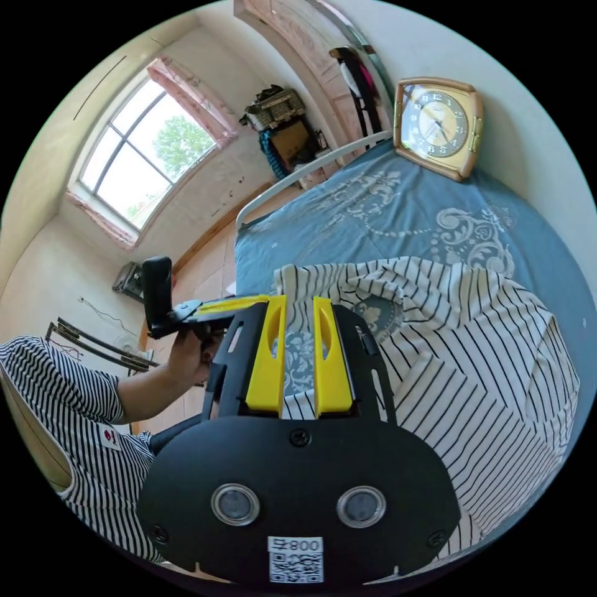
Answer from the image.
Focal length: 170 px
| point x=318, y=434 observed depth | 45 mm |
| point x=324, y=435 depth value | 45 mm |
